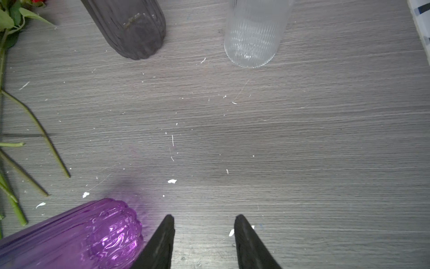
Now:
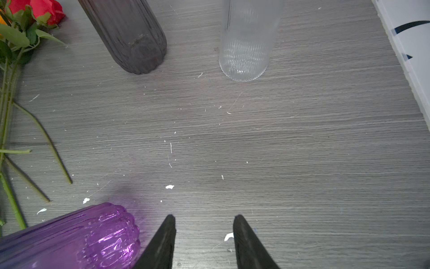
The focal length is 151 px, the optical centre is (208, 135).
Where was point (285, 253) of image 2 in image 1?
[291, 249]
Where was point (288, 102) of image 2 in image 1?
[299, 91]
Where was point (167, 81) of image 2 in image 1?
[167, 68]
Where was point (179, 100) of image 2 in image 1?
[180, 89]
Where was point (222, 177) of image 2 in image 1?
[227, 171]
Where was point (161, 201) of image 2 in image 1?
[163, 196]
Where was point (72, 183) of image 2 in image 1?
[70, 176]
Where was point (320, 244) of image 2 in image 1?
[327, 240]
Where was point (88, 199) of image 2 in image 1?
[88, 193]
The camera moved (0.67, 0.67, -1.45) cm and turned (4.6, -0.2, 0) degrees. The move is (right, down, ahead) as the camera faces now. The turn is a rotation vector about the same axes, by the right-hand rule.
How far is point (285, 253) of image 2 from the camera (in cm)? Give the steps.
Match in image 1: (291, 249)
Lens distortion: small, but non-square pixels can throw off triangulation
Depth ≈ 18.8 cm
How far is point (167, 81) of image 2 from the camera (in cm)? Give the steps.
Match in image 1: (167, 68)
Lens distortion: small, but non-square pixels can throw off triangulation
Depth ≈ 28.0 cm
